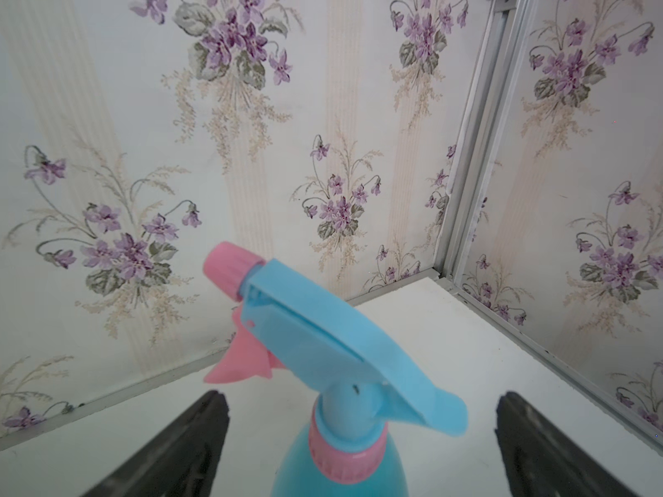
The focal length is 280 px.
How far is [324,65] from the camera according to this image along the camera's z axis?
0.914ft

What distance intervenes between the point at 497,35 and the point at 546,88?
0.089 metres

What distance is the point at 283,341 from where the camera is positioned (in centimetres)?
9.0

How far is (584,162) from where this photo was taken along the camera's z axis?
309mm

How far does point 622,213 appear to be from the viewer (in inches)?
11.39

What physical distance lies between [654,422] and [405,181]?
0.402 m

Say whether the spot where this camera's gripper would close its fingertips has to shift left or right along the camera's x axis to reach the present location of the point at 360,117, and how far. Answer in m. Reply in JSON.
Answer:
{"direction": "right", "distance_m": 0.026}

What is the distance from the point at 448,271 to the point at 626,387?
0.853ft

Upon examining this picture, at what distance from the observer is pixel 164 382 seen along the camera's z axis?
300 mm

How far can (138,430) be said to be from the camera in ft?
0.832

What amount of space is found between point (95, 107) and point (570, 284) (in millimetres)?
527

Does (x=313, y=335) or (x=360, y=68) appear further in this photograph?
(x=360, y=68)

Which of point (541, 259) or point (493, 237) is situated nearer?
point (541, 259)

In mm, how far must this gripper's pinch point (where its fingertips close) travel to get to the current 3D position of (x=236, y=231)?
246

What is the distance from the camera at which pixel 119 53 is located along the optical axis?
213mm

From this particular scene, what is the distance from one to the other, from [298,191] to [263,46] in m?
0.130

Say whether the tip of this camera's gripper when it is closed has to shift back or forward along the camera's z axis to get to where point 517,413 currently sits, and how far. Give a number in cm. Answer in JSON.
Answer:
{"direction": "back", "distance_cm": 1.8}

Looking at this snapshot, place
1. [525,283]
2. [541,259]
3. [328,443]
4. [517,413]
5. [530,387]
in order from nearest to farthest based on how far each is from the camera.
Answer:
[517,413]
[328,443]
[530,387]
[541,259]
[525,283]

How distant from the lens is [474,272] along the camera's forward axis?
0.470 meters

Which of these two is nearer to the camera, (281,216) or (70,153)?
(70,153)

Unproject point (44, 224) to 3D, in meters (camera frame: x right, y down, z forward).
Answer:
(-0.217, -0.017, 0.233)

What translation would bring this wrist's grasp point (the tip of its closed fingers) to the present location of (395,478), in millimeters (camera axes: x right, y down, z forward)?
(18, 40, 21)

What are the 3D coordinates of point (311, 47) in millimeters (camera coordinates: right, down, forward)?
(-18, -178, 267)

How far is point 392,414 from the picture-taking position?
8.8 centimetres

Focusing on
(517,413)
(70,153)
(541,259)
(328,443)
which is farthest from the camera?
(541,259)

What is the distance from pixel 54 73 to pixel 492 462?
0.425 m

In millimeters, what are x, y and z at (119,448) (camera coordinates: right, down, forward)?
(-169, 151, 242)
